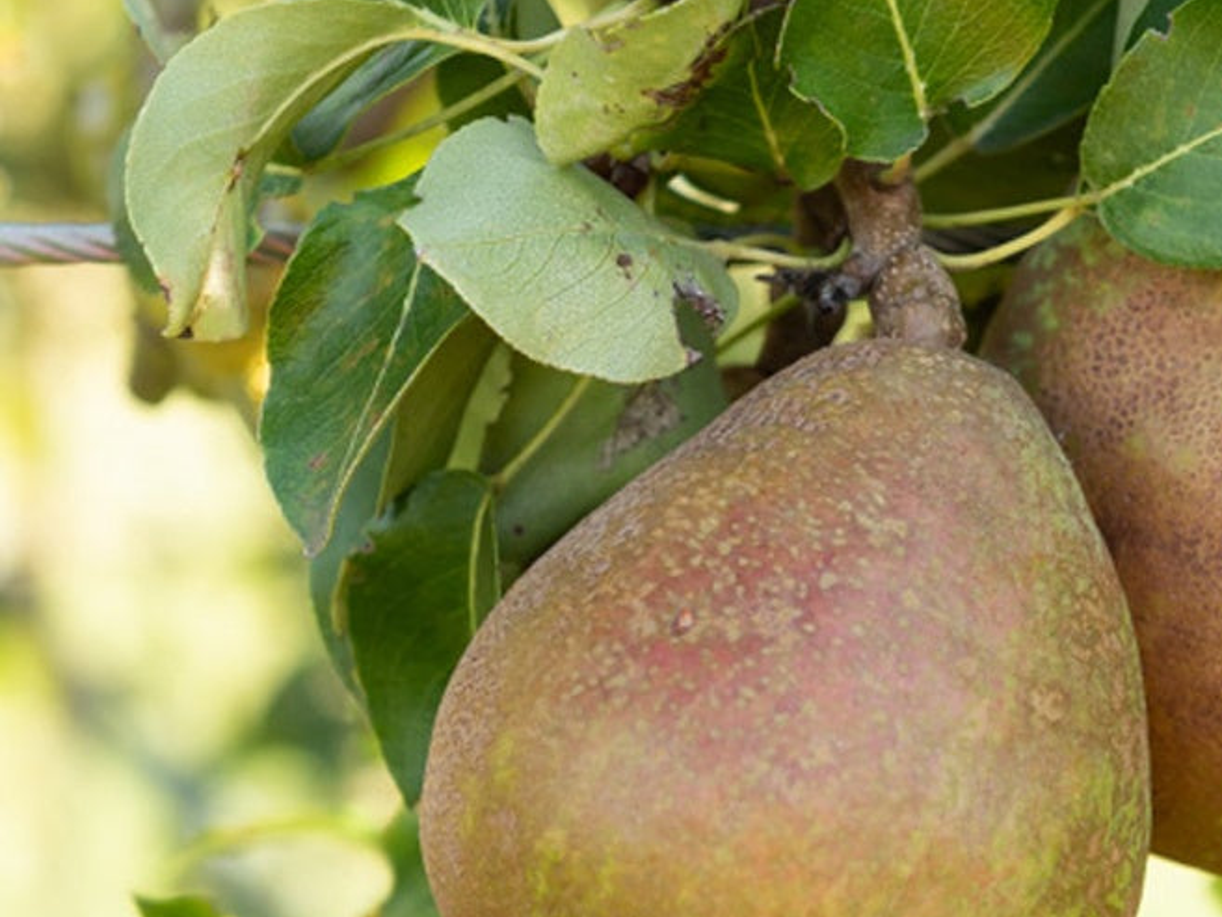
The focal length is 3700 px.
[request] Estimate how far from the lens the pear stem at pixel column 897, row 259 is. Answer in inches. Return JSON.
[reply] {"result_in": 17.0}
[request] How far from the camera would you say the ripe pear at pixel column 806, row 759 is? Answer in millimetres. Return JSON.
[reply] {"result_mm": 378}
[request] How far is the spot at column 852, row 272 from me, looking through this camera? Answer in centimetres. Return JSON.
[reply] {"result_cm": 43.2}
